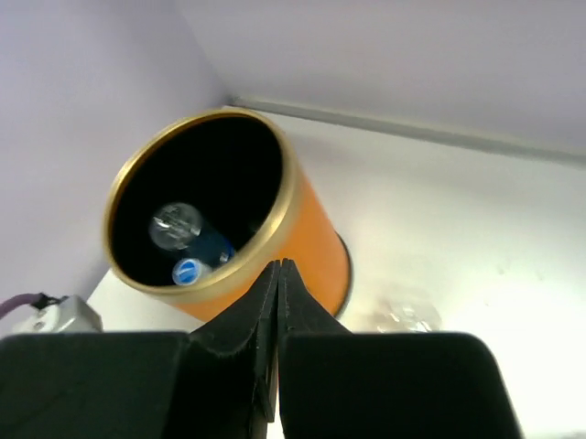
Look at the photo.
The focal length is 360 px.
Q: Looking at this photo, would you say the spot at pixel (438, 307) is nearer to the camera than the spot at pixel (363, 166)?
A: yes
Q: Looking at this photo, would you say the spot at pixel (377, 249) is nearer to the camera than the spot at pixel (334, 254)?
A: no
Q: Looking at this photo, would you say the spot at pixel (43, 115) is nearer to the camera than the spot at pixel (524, 46)?
A: no
Q: Taking depth into account, what's the distance between the spot at pixel (558, 412) and the spot at pixel (438, 307)? Measure in mm. Just the number.
A: 164
Q: How far is the spot at pixel (363, 166) to the spot at pixel (43, 115)? Measure in mm. Just the number.
A: 522
Q: Tell me the distance between the spot at pixel (377, 249) and the spot at pixel (334, 254). Measure in mm. Just the number.
A: 122
